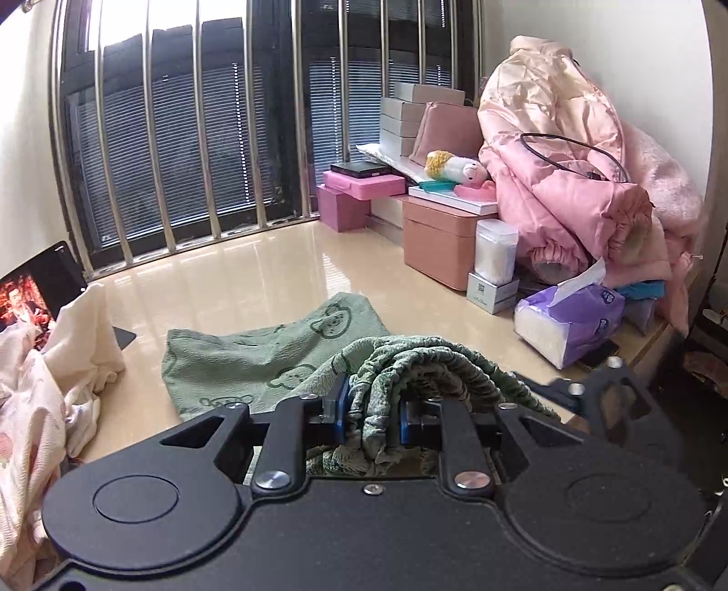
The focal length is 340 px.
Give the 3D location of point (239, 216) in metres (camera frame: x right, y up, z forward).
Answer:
(-0.361, 0.225, 0.848)

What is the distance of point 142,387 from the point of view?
357 mm

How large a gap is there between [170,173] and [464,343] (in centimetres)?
78.7

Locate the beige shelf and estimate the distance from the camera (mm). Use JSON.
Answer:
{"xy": [255, 282], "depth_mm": 601}

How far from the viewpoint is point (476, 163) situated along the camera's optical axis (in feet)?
1.801

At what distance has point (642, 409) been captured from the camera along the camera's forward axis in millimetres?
132

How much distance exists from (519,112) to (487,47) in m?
0.632

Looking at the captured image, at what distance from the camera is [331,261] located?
672mm

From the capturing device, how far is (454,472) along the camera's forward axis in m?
0.061

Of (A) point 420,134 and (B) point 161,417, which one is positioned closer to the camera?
(B) point 161,417

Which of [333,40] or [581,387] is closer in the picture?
[581,387]

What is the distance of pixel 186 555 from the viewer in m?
0.036

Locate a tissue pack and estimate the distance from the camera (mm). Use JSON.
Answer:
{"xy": [569, 318], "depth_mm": 336}

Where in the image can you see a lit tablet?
(32,291)

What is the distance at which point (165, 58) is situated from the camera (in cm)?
55.7

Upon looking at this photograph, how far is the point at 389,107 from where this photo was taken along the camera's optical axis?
0.774 meters

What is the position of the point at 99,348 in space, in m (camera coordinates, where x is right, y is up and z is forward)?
(-0.360, -0.064, 0.337)

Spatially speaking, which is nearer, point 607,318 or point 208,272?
point 607,318

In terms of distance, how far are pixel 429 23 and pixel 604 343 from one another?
1037mm

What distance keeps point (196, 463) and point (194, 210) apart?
0.883 m
